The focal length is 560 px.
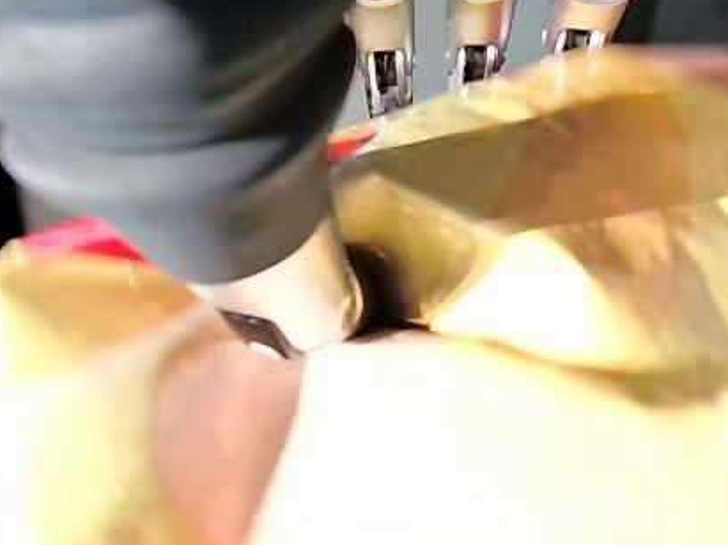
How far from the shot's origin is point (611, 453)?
0.118 m

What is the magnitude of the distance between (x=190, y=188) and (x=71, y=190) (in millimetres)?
14

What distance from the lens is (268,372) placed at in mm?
135

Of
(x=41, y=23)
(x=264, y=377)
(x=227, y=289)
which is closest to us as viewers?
(x=41, y=23)

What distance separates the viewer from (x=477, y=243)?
0.120 metres

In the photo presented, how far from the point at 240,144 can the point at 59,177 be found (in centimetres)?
2.2

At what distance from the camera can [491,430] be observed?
4.76 inches

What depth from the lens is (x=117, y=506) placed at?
0.132 metres

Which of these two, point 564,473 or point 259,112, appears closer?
point 259,112

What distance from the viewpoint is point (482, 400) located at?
122 millimetres

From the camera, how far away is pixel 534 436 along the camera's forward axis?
0.394 ft

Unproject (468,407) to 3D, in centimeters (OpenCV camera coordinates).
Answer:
(2.3, 2.9, 12.2)

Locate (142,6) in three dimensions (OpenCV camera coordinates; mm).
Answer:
(-19, -24, 49)

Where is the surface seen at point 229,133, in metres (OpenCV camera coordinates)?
(-0.016, -0.016, 0.065)

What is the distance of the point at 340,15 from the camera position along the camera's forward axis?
0.213 feet

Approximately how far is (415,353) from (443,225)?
0.098 ft

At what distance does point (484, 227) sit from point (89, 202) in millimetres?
78

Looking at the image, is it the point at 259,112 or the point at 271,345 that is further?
the point at 271,345

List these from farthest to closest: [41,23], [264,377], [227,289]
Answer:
[264,377] → [227,289] → [41,23]

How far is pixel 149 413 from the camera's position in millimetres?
136

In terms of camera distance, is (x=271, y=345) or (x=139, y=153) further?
(x=271, y=345)

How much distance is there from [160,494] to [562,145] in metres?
0.124
